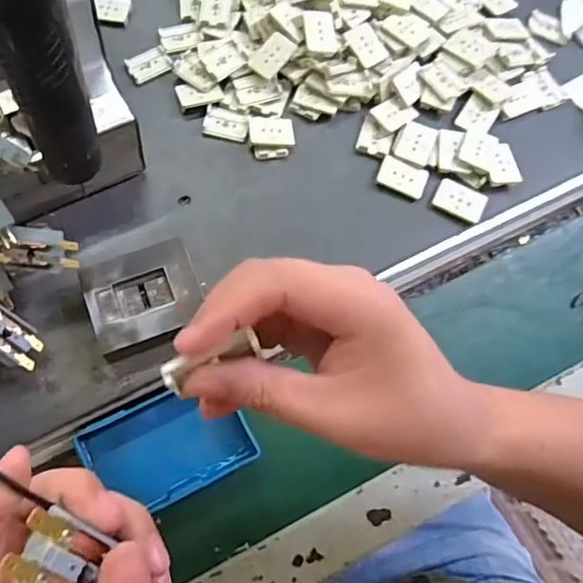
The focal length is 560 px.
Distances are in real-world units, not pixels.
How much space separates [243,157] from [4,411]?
0.264 meters

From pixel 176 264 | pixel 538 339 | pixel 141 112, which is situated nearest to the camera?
pixel 176 264

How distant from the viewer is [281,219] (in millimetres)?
453

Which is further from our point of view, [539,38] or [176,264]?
[539,38]

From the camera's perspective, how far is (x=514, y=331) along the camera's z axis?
1.635 ft

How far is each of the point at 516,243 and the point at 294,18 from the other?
0.898 ft

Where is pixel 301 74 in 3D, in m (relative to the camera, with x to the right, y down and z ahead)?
(0.005, -0.187, 0.471)

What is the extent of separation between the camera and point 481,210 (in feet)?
1.536

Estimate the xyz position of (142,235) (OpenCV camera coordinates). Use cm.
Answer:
(-11.9, -4.6, 42.4)

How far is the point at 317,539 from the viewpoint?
0.420 m

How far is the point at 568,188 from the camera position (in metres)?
0.523

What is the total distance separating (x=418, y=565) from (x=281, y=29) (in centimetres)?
47.4

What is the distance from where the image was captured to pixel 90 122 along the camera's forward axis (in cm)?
28.0

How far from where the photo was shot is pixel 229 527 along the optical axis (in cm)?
41.2

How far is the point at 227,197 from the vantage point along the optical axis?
445 millimetres

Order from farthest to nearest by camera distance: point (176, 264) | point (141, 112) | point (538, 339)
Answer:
point (538, 339) → point (141, 112) → point (176, 264)

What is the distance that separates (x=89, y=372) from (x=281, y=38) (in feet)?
1.022

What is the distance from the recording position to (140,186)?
0.437 meters

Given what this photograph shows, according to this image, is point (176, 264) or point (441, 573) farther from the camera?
point (441, 573)

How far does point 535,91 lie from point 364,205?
0.184 metres

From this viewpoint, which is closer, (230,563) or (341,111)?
(230,563)

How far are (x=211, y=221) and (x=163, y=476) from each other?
0.625ft

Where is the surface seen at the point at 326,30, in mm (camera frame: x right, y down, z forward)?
(26, -221, 464)
